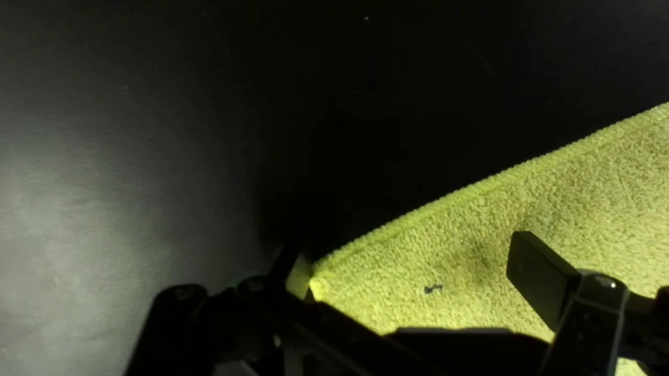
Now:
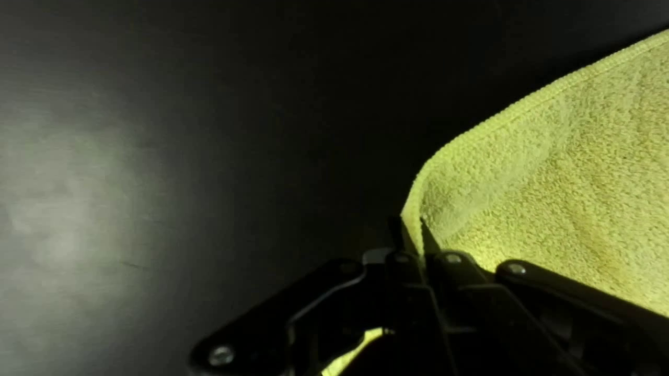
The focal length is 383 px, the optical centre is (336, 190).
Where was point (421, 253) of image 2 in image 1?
on the gripper
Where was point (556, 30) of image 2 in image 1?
[572, 91]
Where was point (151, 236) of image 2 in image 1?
out of view
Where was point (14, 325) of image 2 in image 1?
out of view
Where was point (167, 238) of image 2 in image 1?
out of view
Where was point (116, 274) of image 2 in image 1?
out of view
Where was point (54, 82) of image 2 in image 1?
out of view
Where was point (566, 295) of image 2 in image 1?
on the gripper
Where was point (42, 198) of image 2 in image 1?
out of view
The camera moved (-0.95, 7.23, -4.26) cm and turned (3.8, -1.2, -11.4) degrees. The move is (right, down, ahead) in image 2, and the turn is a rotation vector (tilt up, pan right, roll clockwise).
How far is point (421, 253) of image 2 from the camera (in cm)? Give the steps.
Match in image 1: it moves with the camera, so can't triangulate
Depth by eye ~ 14.2 cm
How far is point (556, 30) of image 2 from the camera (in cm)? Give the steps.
Match in image 1: (572, 91)
Lens distortion: small
Corrected for the turn = (572, 91) rotated by (-3.8, 1.2, 11.4) degrees = (593, 166)
Disparity in y = 166 - 30 = 136 px
Pixels from centre = 166 - 190 = -24 px
Depth = (focal length * move down - pixels from centre * move ahead) / disparity = (383 * 7.23 - (-24) * (-4.26)) / 136 = (2769.09 - 102.24) / 136 = 2666.85 / 136 = 19.6 cm
